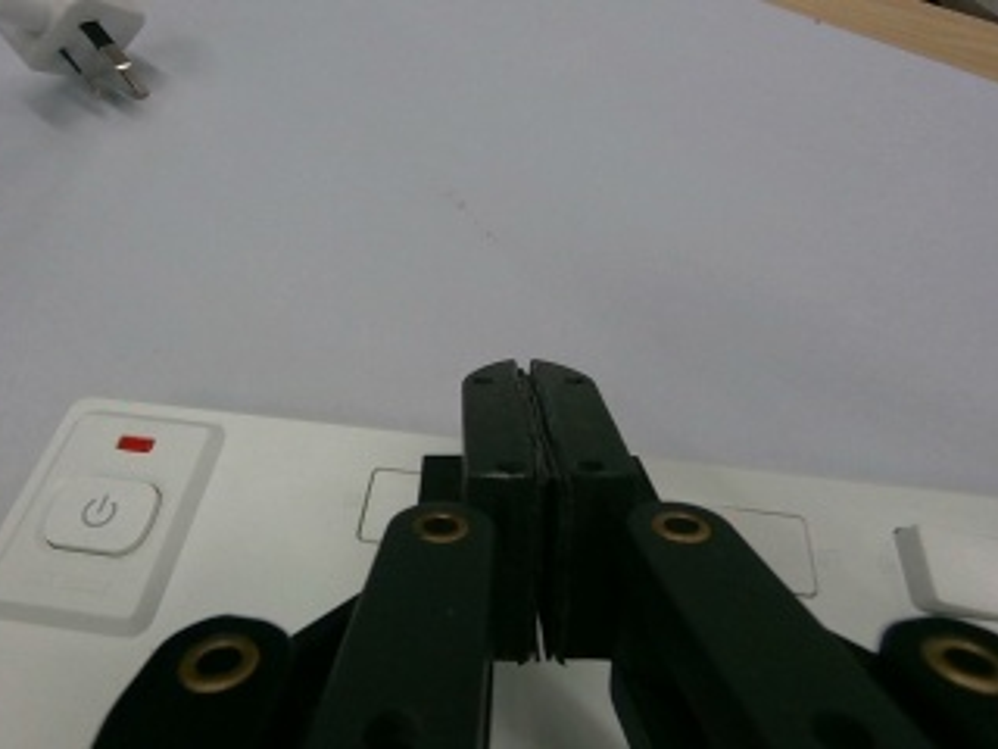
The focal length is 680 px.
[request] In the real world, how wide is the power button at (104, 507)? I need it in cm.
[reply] I'd estimate 1.8 cm.
